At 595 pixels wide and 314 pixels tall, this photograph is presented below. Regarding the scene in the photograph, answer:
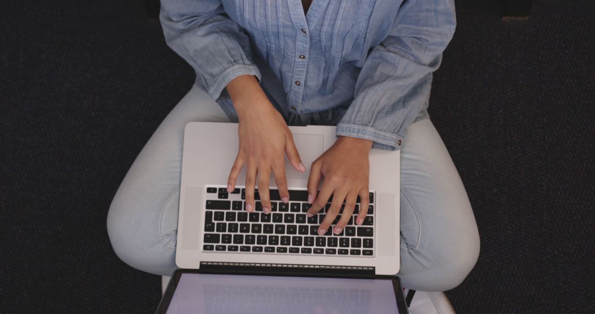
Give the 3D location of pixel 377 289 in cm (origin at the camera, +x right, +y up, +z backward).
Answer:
(15, -25, -81)

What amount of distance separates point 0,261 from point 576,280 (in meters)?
1.72

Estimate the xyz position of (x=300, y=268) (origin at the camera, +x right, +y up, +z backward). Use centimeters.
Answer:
(1, -22, -86)

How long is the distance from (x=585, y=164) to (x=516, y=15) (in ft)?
1.78

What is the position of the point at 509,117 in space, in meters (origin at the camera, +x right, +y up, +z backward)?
(0.68, 0.13, -1.40)

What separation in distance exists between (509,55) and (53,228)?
1576mm

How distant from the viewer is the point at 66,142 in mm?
1418

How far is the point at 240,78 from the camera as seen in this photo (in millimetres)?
875

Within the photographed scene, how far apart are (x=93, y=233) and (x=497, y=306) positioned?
4.04 ft

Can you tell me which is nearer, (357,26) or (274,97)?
(357,26)

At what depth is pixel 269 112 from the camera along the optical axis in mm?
858

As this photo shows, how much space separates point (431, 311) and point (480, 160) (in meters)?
0.50

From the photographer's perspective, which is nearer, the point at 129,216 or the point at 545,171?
the point at 129,216

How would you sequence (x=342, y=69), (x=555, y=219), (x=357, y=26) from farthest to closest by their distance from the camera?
(x=555, y=219) > (x=342, y=69) > (x=357, y=26)

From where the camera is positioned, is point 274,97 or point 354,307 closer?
point 354,307

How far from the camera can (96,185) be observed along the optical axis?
1381 millimetres

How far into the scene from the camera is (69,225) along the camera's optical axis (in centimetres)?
135

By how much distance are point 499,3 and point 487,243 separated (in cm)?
83

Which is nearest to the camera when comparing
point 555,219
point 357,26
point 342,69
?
point 357,26

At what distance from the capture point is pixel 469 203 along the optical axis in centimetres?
94

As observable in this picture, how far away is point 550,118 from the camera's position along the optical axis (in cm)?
139

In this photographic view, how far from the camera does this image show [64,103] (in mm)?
1452

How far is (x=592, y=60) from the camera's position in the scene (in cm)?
143
